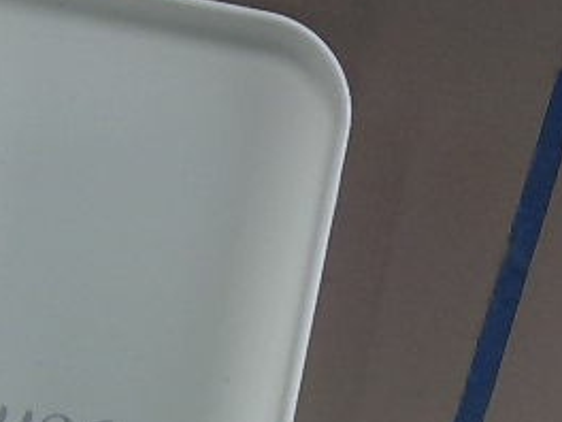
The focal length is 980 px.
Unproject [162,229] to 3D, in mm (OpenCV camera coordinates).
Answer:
(-41, 7, 349)

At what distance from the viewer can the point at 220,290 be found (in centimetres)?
34.8

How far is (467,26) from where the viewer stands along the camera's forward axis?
0.344m

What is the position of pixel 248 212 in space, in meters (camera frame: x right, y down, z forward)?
(-0.011, 0.001, 0.347)

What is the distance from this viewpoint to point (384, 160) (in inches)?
13.61

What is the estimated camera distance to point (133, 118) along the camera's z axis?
0.350 meters

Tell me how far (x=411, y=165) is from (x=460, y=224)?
2.7 cm

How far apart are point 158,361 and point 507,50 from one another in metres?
0.164

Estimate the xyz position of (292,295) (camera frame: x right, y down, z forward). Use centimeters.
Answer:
(0.4, 3.0, 34.6)

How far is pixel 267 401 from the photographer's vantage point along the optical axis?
1.138 feet

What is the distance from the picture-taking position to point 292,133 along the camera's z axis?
34.6 cm

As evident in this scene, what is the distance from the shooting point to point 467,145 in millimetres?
344

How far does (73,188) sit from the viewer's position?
13.84 inches

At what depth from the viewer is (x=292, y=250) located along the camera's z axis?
0.346 metres

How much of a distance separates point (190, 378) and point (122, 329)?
0.029 metres

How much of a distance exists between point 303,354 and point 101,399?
7.3cm

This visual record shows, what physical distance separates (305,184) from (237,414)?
85mm

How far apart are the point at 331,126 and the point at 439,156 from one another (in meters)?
0.039
